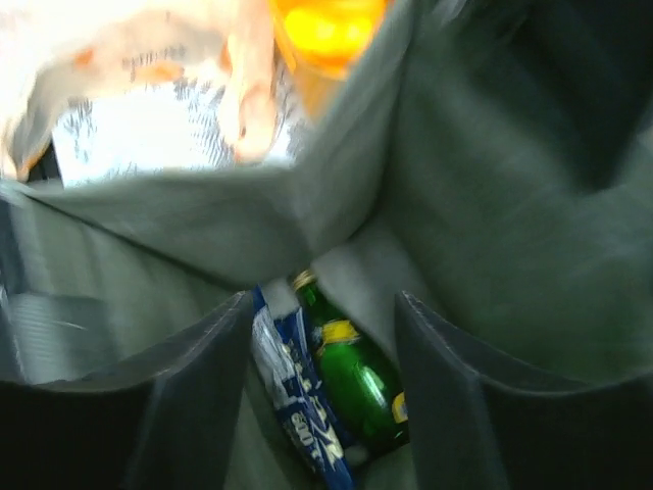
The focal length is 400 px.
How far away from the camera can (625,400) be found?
0.125 ft

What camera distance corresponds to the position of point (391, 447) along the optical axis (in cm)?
34.6

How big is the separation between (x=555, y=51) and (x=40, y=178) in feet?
1.648

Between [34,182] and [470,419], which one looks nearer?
[470,419]

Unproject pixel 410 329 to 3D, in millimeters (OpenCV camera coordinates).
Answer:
(24, 23, 117)

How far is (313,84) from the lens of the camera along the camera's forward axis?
16.78 inches

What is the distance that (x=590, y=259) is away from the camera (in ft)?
0.684

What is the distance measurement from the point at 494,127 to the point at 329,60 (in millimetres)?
348

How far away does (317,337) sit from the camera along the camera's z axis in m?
0.375

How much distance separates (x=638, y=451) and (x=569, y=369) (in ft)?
0.855

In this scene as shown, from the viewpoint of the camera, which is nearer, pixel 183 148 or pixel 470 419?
pixel 470 419

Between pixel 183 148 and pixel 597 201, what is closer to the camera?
pixel 597 201

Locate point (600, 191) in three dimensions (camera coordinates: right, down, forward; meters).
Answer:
(0.124, -0.026, 0.180)

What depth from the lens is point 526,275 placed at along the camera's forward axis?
25.2 cm

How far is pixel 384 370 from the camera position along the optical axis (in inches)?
14.21

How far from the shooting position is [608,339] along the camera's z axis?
0.222m

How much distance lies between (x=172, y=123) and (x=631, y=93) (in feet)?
1.515
